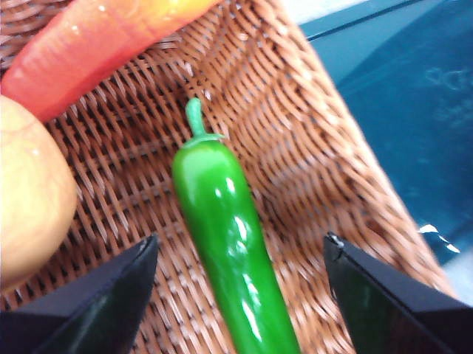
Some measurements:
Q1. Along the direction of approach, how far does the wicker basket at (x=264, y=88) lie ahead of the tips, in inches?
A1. 1.9 in

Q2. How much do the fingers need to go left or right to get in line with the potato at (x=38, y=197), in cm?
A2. 7.2 cm to the left

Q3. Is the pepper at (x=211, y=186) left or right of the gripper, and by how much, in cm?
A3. 1.3 cm to the left

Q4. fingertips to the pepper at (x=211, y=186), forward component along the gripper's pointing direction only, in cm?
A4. 1.7 cm

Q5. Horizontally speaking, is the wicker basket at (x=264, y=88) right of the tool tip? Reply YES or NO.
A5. YES

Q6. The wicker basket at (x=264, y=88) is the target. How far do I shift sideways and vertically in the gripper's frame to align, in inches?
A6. 0.4 in to the right, 2.2 in up

